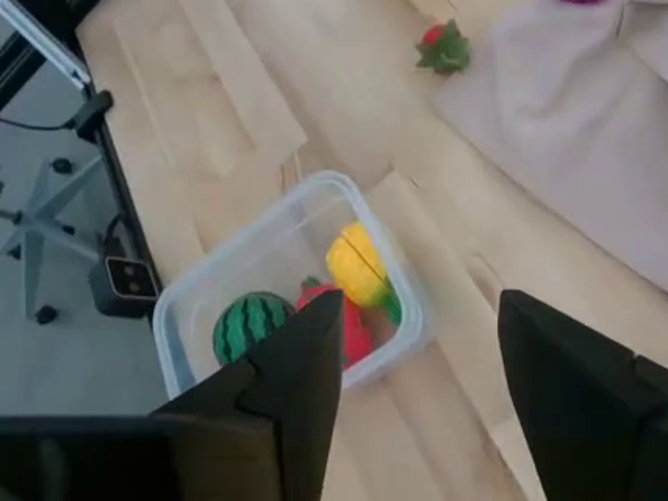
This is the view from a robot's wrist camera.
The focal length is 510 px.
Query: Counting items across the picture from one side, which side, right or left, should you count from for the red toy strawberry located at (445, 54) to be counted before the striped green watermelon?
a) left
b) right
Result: b) right
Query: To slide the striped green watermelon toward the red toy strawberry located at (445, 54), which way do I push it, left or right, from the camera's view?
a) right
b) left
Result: a) right
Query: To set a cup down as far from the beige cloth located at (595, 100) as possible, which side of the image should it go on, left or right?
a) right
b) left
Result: b) left
